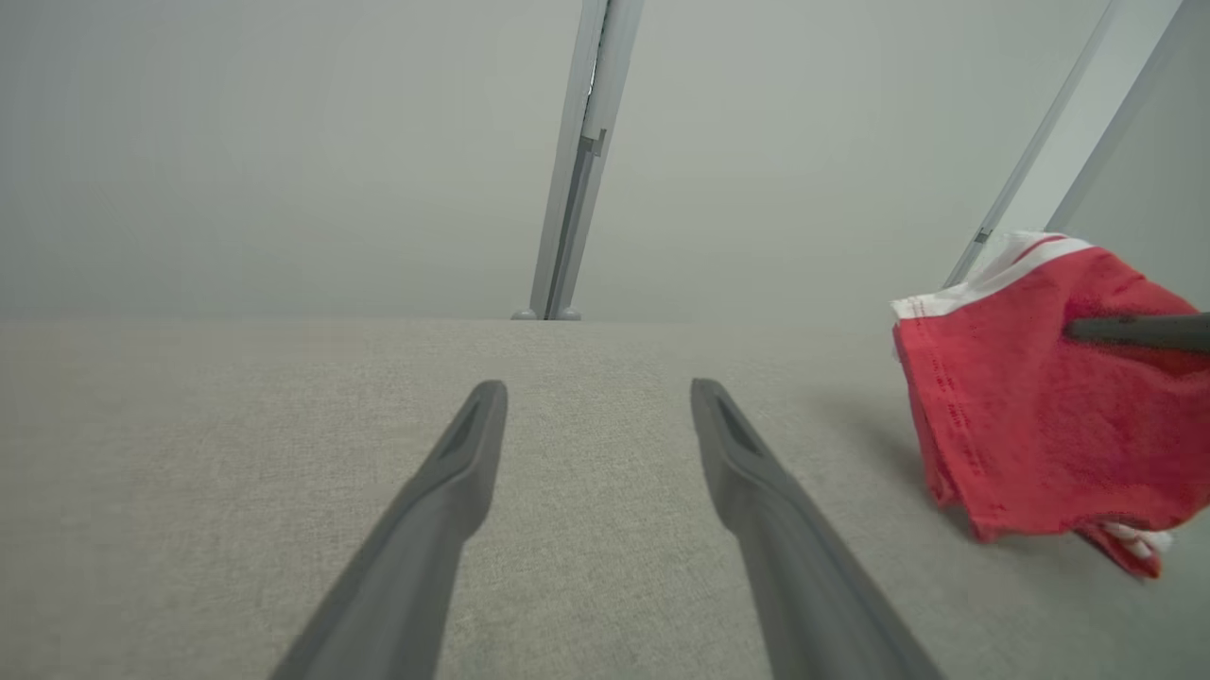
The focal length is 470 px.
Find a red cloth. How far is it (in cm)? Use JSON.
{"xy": [1064, 423], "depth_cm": 25.1}
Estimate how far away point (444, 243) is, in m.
0.586
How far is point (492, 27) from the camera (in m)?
0.492
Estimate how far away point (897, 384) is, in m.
0.439
